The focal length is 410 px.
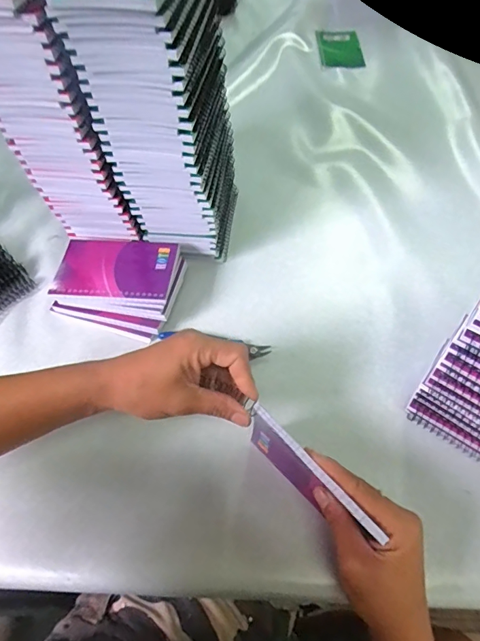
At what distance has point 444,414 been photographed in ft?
1.184

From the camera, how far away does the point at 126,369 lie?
31.8cm

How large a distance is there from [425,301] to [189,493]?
32.9 centimetres

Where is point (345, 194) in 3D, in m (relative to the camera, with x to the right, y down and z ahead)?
(0.144, -0.172, 0.570)

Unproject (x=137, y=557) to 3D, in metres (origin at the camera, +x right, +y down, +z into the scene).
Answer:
(-0.085, 0.197, 0.346)

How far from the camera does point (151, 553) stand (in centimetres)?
34.8

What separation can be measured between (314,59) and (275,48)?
0.076 m

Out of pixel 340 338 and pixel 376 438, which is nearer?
pixel 376 438

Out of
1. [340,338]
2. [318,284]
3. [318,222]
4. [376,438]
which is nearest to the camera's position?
[376,438]

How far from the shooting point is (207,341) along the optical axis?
316mm

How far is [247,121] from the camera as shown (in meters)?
0.639

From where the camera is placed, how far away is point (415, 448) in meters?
0.383

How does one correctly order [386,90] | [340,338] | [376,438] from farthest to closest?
[386,90] → [340,338] → [376,438]

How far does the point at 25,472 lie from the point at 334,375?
31.4cm

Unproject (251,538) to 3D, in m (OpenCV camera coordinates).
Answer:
(0.010, 0.185, 0.352)

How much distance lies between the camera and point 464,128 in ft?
2.040

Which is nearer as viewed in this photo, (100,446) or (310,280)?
(100,446)

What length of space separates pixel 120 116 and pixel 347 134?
0.395 metres

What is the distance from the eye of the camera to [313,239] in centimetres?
53.1

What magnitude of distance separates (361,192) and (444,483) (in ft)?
1.248

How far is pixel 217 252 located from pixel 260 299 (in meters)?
0.083

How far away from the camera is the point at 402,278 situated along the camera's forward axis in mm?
498

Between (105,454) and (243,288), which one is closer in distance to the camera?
(105,454)
